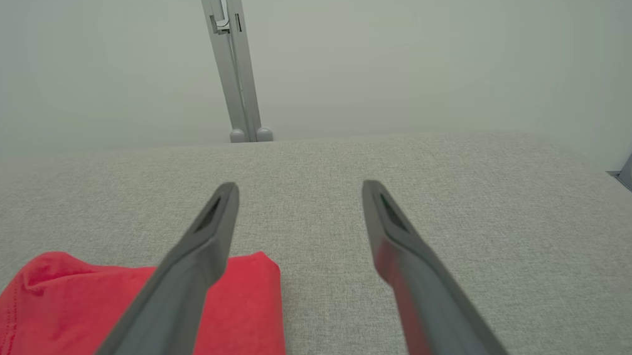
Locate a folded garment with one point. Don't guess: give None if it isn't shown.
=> <74, 325>
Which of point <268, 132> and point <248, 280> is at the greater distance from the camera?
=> point <268, 132>
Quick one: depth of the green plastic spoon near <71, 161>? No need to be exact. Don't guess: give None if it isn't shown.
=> None
